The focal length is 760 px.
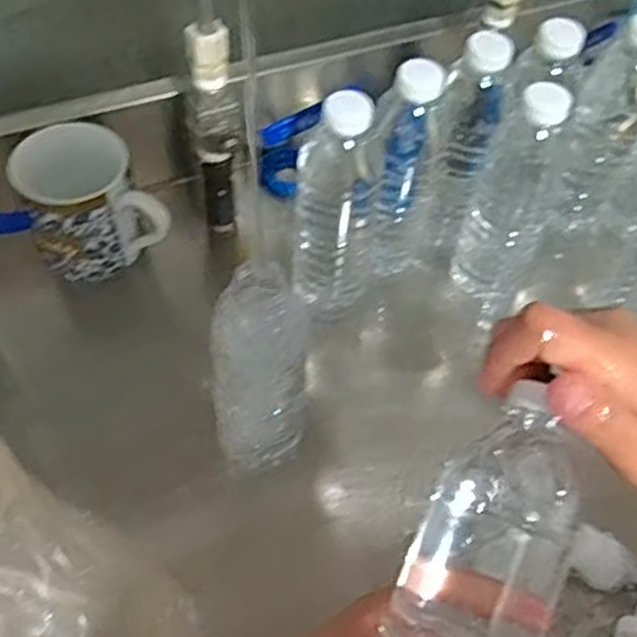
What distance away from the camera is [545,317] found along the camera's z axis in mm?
303

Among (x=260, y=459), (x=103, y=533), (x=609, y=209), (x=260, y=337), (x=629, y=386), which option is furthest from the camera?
(x=609, y=209)

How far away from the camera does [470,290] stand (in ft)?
2.174

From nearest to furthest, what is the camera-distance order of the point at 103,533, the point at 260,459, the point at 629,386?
the point at 629,386, the point at 103,533, the point at 260,459

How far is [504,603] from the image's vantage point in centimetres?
30.4

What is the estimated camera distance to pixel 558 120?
0.516 m

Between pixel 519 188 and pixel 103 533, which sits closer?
pixel 103 533

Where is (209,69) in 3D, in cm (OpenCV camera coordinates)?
(-7.9, -17.9, 55.5)

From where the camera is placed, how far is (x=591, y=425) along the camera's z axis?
0.974 ft

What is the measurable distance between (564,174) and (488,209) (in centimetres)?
12.5

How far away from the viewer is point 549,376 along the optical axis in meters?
0.308

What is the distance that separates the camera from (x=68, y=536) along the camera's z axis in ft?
1.554

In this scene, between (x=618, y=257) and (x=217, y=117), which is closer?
(x=217, y=117)

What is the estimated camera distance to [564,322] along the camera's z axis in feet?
0.996

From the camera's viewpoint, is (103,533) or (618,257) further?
(618,257)

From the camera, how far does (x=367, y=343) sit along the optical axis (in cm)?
66.9

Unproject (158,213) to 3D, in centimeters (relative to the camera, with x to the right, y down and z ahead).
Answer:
(-12.5, -8.2, 60.1)

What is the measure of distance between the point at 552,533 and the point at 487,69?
0.362 metres

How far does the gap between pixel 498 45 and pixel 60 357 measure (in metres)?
0.616

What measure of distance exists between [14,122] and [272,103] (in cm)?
28.7

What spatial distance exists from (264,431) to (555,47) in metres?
0.343

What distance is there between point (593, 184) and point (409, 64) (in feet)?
0.773

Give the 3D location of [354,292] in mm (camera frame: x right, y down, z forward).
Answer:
(32, -23, 666)
